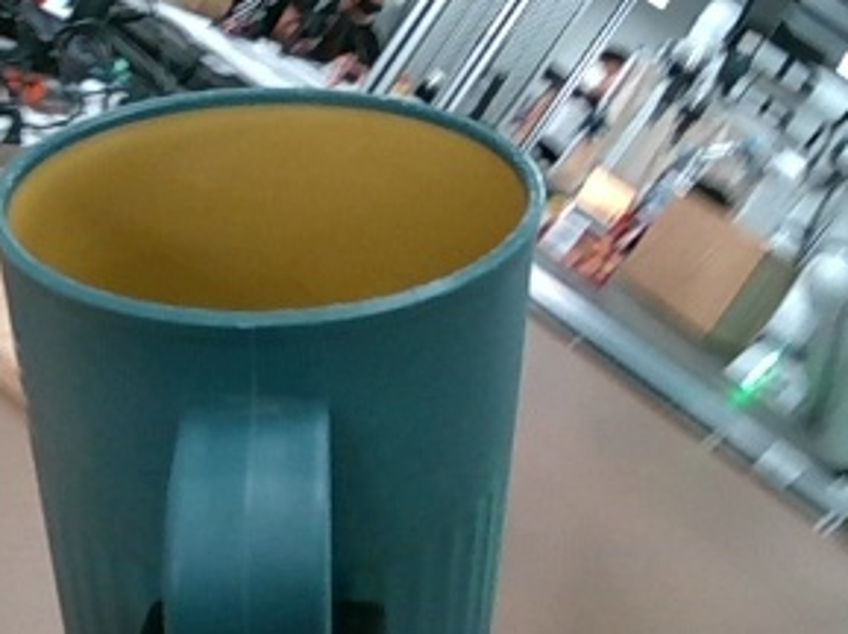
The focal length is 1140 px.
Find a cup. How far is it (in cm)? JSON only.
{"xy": [271, 283], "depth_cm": 19.5}
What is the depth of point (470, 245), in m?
0.177
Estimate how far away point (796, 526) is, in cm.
163.3
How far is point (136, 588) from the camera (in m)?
0.146
